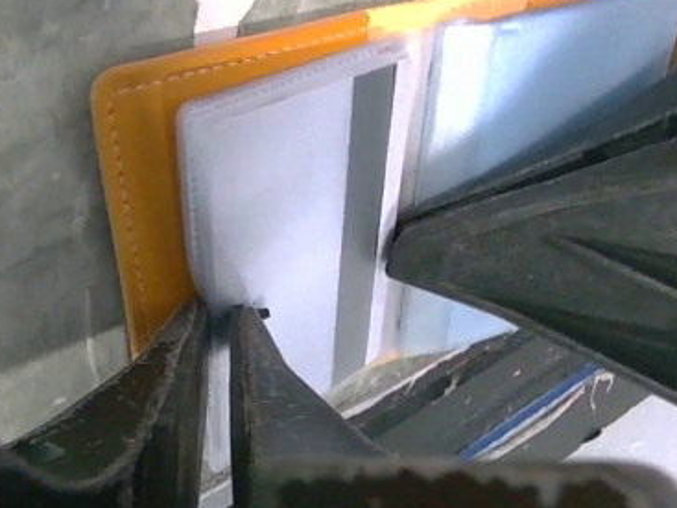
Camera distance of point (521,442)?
293 millimetres
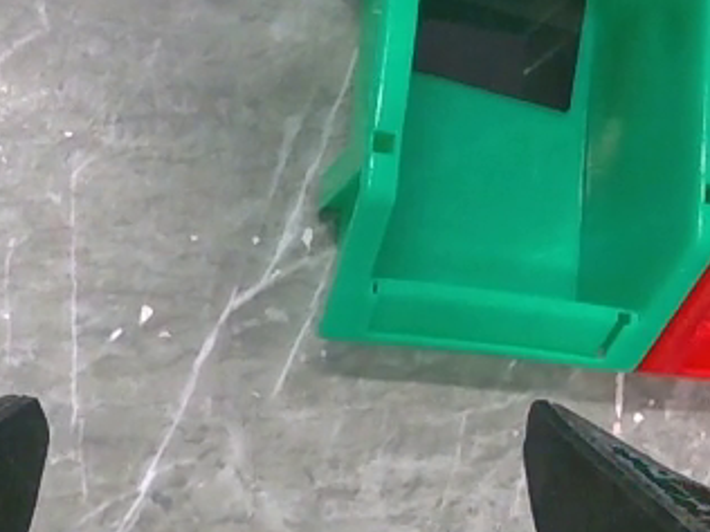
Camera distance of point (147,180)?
326 millimetres
